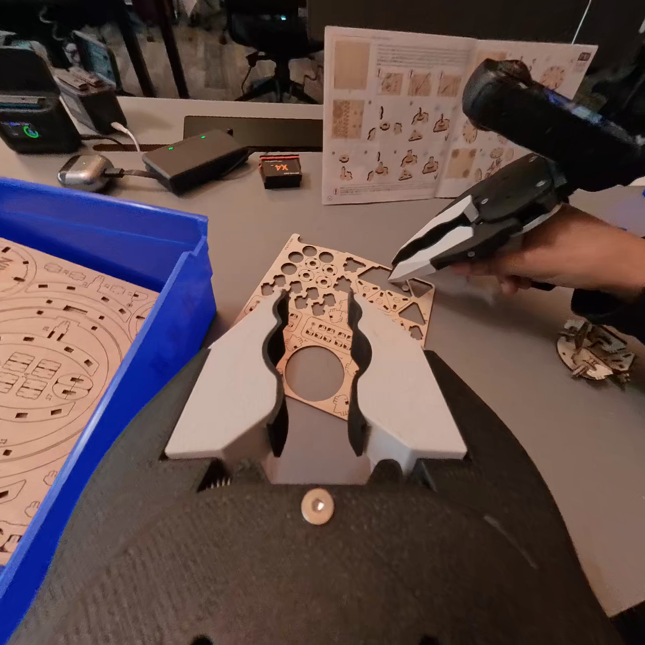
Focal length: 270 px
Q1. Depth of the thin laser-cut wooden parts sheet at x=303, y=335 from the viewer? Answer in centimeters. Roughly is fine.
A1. ~26 cm

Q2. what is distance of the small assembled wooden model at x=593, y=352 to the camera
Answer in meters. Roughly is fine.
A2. ~0.28 m

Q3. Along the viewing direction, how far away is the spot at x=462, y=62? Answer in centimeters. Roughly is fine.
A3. ~31 cm

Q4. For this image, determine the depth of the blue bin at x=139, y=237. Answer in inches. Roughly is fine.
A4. ~8 in

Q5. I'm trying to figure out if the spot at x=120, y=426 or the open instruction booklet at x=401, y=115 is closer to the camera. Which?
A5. the spot at x=120, y=426

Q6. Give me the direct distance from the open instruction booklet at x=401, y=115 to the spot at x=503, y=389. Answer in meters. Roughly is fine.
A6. ~0.34 m

